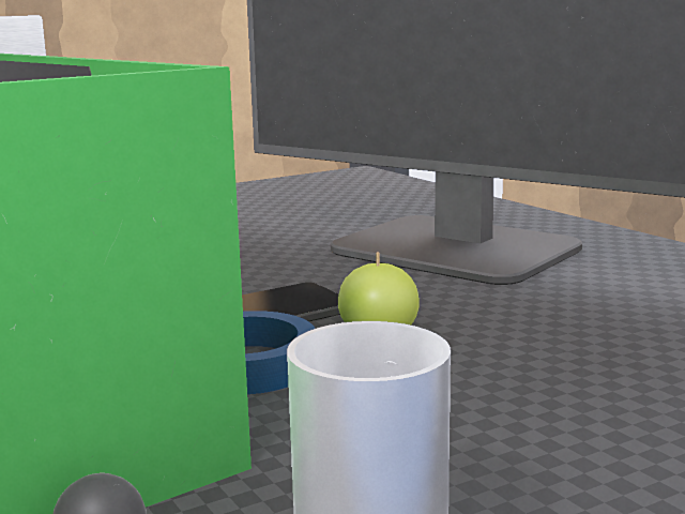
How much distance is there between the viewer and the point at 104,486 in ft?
1.307

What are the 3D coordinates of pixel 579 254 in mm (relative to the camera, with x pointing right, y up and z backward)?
(238, 3, -909)

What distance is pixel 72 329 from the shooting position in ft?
1.360

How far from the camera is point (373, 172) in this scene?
138.2cm

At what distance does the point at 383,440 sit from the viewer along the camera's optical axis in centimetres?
34.3

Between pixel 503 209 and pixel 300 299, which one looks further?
pixel 503 209

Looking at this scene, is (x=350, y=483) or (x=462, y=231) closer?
(x=350, y=483)

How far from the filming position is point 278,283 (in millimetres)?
835

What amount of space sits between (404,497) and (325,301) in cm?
40.7

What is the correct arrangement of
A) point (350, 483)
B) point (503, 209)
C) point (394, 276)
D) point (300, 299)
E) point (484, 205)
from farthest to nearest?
point (503, 209)
point (484, 205)
point (300, 299)
point (394, 276)
point (350, 483)

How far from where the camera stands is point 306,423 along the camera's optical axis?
354mm

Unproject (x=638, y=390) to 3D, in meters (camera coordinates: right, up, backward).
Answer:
(0.192, -0.087, -0.590)

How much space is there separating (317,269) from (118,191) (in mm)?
471

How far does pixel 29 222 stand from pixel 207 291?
0.100m

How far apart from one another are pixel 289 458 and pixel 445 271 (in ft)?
1.224

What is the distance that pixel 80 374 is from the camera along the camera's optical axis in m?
0.422

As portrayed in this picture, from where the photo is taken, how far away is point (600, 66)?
0.791 metres
